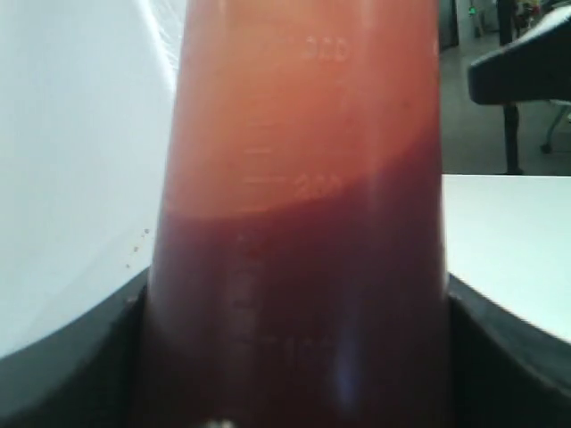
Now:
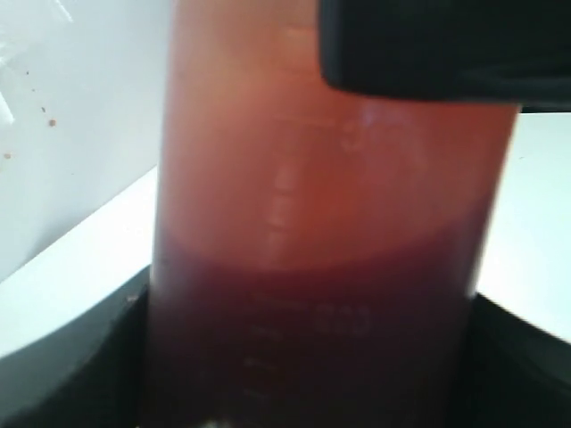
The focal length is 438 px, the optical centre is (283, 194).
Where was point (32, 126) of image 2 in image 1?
hidden
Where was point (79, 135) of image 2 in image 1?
hidden
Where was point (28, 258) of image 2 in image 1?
hidden
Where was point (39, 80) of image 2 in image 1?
hidden
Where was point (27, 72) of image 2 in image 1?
hidden
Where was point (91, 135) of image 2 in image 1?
hidden
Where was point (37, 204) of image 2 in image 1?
hidden
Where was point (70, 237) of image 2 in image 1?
hidden
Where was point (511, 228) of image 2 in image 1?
out of view
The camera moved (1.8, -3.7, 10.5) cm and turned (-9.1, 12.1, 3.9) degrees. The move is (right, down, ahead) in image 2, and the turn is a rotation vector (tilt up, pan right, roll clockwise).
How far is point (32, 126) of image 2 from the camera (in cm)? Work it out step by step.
In image 1: hidden, so can't triangulate
Depth by eye ≈ 52.3 cm
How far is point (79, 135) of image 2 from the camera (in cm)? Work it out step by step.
In image 1: hidden, so can't triangulate
Depth by eye ≈ 58.5 cm
